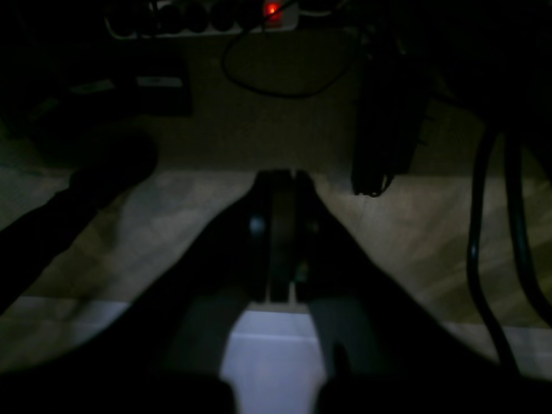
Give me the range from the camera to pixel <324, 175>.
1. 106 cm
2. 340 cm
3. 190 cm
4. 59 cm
4
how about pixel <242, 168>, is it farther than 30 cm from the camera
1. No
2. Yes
2
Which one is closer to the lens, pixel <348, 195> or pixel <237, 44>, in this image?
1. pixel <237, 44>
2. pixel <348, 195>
1
